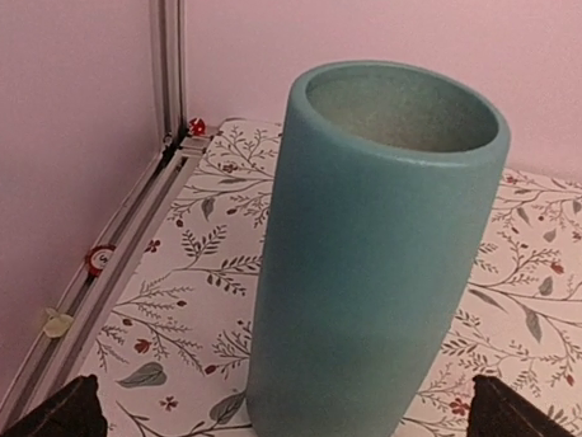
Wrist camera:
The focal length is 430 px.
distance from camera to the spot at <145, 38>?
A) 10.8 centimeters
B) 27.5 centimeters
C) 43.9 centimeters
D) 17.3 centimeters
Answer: C
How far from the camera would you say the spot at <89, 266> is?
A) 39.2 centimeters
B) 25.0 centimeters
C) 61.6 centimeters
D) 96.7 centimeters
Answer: A
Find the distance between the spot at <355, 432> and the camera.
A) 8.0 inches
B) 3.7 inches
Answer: A
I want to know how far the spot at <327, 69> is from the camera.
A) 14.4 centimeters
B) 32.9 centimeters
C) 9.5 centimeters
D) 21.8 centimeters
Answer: A
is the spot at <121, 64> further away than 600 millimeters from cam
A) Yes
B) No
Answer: B
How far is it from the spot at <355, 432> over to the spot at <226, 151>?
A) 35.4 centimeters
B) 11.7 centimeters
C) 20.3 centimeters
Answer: A
